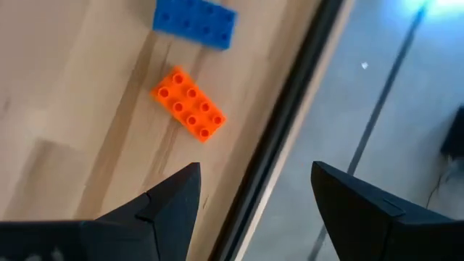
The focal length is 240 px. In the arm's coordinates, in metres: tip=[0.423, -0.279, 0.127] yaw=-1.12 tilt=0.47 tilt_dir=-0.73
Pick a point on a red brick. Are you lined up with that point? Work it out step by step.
Red brick: at (189, 103)
Going straight down, the gripper lands at: (194, 130)
Error right in the image ~ -0.004 m
Error up in the image ~ 0.024 m
Image right, in the arm's axes = (cos(yaw), sin(yaw)) = (cos(-1.12), sin(-1.12)) = (0.436, -0.900)
Image up, in the arm's axes = (-sin(yaw), cos(yaw)) = (0.900, 0.436)
Move = error right * image right + error up * image up = -0.004 * (0.436, -0.900) + 0.024 * (0.900, 0.436) = (0.020, 0.014) m
Goal = tip + move = (0.423, -0.279) + (0.020, 0.014) = (0.443, -0.265) m
Length of the move = sqrt(0.020**2 + 0.014**2) = 0.024 m
Lined up (within 0.02 m)? 0.024 >= 0.02, so no
